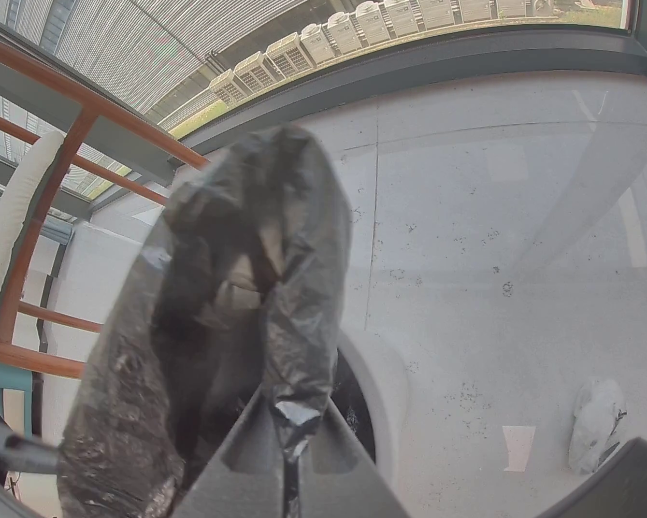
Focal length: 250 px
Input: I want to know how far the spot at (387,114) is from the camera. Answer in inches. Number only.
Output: 18.5
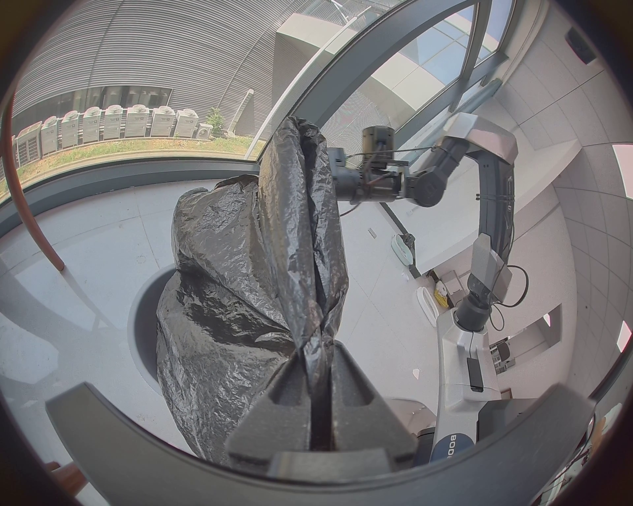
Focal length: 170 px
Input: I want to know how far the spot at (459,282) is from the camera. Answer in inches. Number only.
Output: 100.7
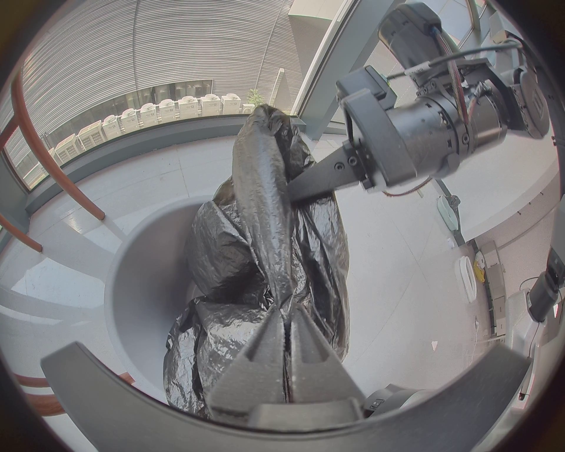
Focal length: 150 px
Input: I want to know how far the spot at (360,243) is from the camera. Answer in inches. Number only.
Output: 21.3
